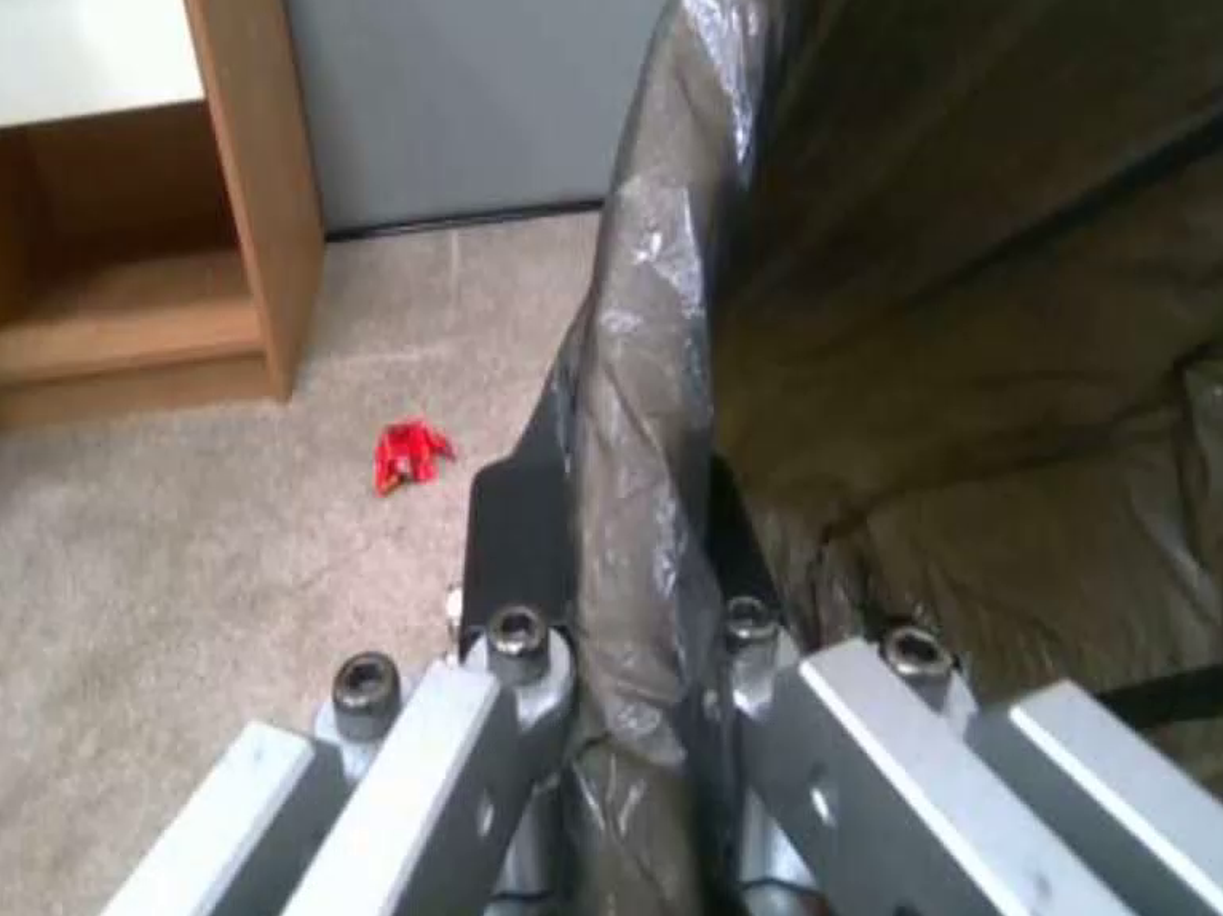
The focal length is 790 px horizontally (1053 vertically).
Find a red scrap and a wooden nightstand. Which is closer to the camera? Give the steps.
Red scrap: at (407, 450), depth ≈ 84.6 cm
Wooden nightstand: at (40, 51), depth ≈ 75.7 cm
Compare the depths: 75.7 < 84.6
Answer: wooden nightstand
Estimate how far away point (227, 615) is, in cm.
73.6
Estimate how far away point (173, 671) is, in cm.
69.8
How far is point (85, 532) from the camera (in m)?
0.827
